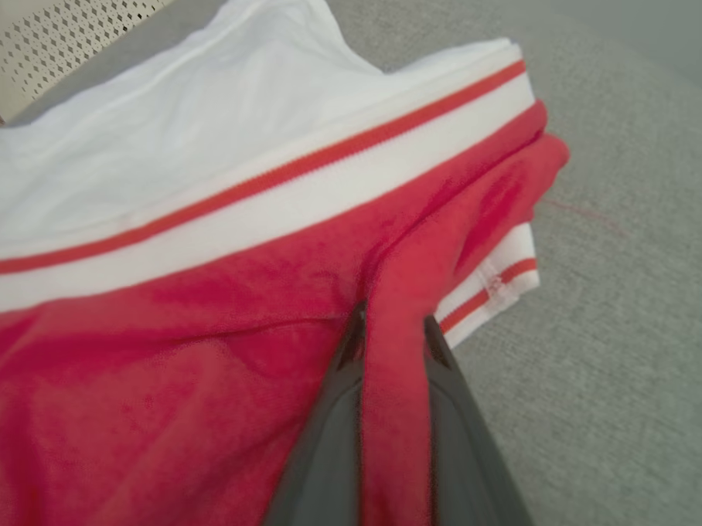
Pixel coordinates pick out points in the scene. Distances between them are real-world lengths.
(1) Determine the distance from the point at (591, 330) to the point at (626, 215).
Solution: 4.6 centimeters
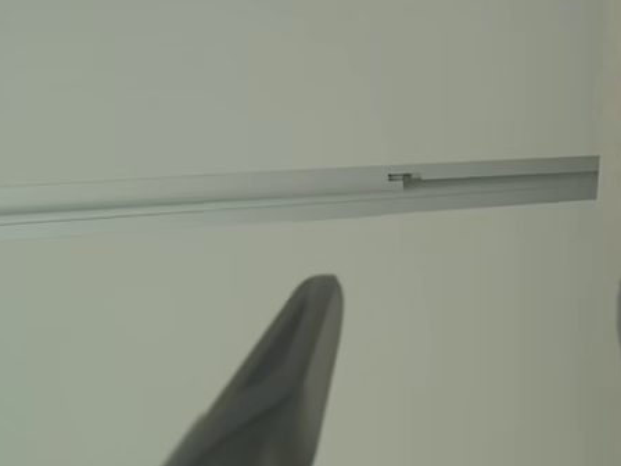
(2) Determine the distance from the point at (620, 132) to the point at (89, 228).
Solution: 63.5 centimeters
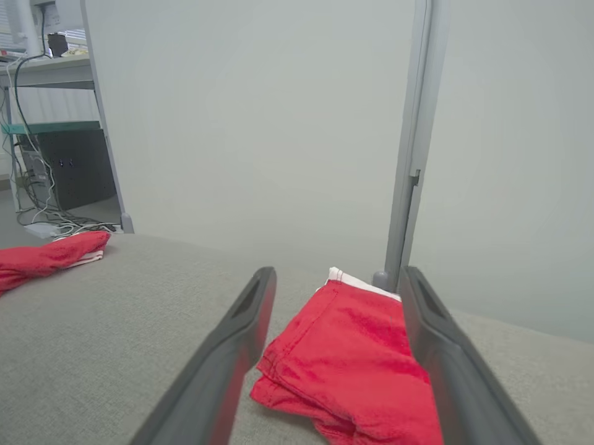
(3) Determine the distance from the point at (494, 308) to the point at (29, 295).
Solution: 81.6 centimeters
